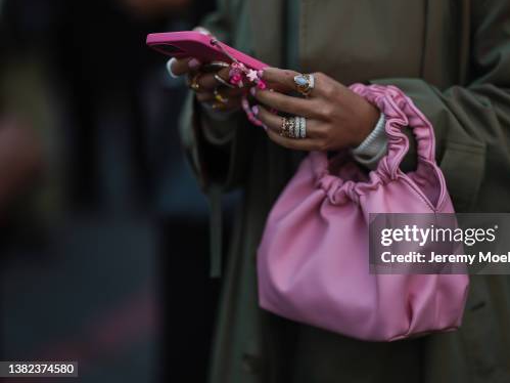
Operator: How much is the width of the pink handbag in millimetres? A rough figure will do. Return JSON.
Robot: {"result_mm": 221}
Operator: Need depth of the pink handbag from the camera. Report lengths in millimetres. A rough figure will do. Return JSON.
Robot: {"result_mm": 1115}
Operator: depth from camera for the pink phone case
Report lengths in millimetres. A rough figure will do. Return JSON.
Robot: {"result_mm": 1077}
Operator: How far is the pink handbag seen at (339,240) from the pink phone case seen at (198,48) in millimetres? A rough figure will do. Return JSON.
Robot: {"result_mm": 252}
